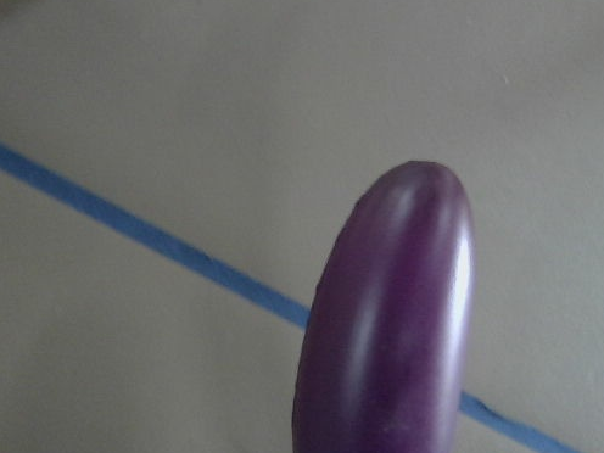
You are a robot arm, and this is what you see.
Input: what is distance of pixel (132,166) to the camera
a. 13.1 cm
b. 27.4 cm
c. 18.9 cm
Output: b. 27.4 cm
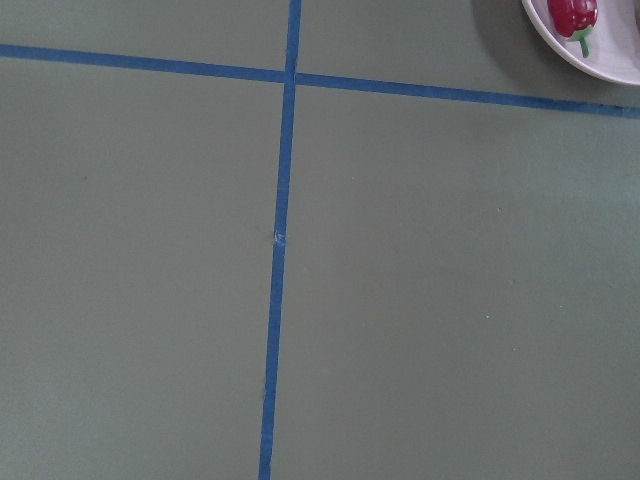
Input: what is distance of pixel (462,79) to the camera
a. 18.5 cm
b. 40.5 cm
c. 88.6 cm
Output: b. 40.5 cm
